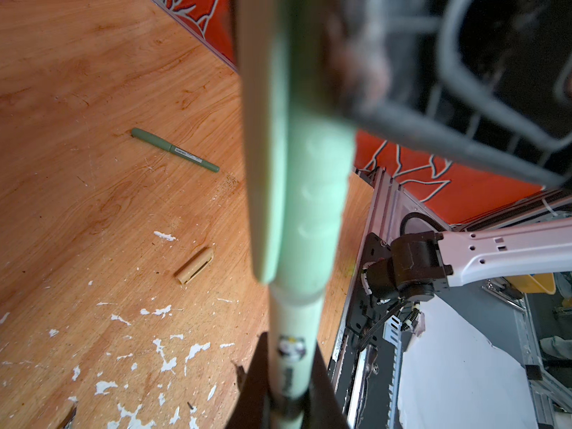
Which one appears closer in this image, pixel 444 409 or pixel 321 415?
pixel 321 415

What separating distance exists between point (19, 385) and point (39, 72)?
0.378 metres

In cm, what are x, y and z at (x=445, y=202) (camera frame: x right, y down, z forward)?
(42.5, -3.2, 65.1)

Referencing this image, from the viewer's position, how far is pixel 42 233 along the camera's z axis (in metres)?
0.270

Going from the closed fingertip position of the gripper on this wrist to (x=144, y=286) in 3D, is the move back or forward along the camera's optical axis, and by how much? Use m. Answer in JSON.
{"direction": "forward", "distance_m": 0.200}

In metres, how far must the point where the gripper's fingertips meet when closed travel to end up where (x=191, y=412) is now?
0.256

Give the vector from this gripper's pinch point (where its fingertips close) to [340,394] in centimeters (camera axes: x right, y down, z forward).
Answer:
(8.0, 19.5, 26.1)

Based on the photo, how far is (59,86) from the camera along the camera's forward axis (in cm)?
34.4

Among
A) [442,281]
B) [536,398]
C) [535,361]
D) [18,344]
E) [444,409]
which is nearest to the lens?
[18,344]

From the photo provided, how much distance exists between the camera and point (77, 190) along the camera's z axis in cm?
30.2

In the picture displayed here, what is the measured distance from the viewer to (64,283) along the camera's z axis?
0.263m

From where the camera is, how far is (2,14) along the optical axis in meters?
0.347

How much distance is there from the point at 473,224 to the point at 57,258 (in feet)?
2.780

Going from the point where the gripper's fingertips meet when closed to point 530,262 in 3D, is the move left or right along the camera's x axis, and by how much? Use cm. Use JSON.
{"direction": "right", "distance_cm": 29.5}

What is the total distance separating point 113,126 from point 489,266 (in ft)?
1.822

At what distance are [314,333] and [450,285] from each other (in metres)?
0.356

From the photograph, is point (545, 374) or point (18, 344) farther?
point (545, 374)

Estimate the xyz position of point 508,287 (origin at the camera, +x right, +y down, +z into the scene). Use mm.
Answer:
(630, 193, 699)

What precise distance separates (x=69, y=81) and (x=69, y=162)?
0.139 m

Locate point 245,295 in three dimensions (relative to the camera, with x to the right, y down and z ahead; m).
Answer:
(-0.058, 0.107, 0.349)

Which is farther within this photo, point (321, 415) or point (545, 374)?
point (545, 374)

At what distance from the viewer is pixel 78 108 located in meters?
0.344

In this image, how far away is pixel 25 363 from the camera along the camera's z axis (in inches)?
8.99

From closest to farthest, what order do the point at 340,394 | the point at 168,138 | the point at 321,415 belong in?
1. the point at 321,415
2. the point at 340,394
3. the point at 168,138

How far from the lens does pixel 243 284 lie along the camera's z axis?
13.96 inches

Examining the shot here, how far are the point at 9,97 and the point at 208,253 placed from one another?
32.5 centimetres

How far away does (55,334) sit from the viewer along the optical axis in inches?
9.63
